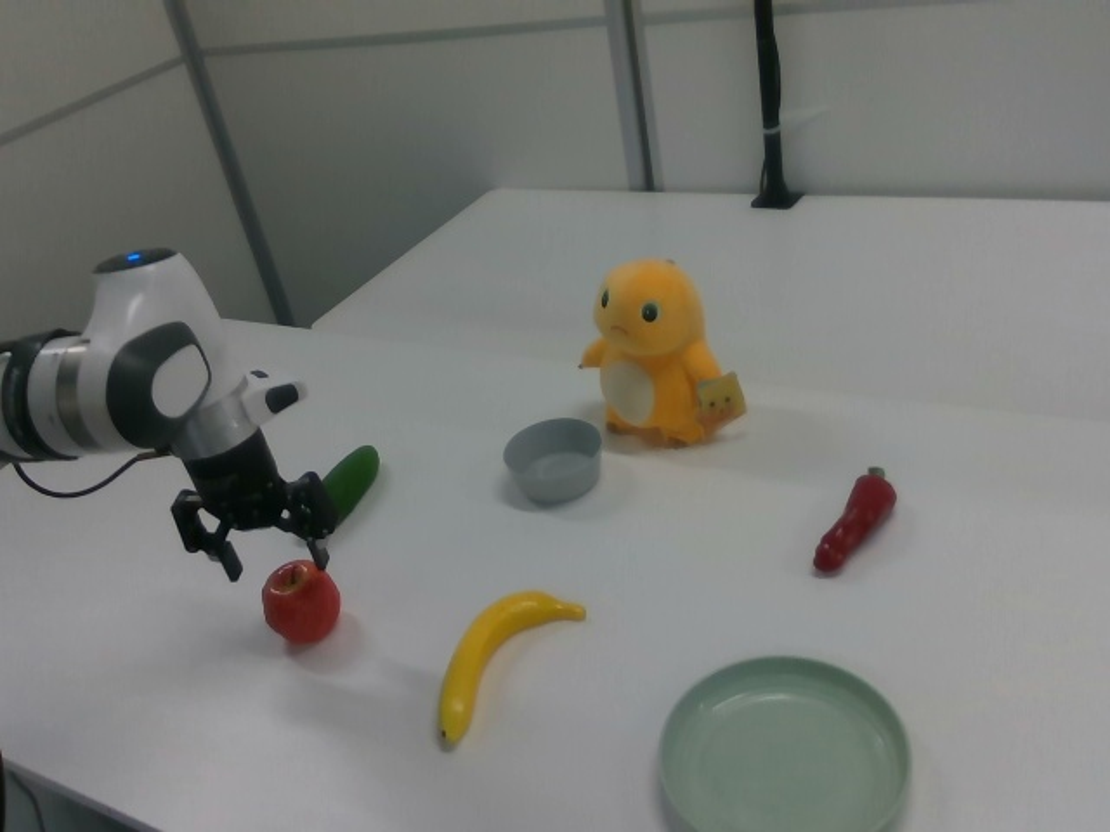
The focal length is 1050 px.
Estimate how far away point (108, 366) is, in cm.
79.5
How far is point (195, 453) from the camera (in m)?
0.928
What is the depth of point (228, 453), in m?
0.951
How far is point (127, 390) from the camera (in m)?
0.797
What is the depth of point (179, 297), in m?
0.867
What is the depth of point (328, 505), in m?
1.017
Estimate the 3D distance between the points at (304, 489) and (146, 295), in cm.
23.6
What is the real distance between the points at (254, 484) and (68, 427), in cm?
19.2
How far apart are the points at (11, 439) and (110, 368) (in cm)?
11.2
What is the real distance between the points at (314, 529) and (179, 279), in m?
0.277
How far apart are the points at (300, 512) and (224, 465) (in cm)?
10.4
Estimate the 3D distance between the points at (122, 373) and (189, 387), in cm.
6.1
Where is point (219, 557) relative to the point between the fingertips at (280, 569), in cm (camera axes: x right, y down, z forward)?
-5.5, -1.5, -1.9
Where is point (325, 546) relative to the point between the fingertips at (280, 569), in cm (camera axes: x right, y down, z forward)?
5.0, -2.5, -2.2
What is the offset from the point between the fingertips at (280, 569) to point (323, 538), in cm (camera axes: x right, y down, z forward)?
4.8, -3.4, -2.2
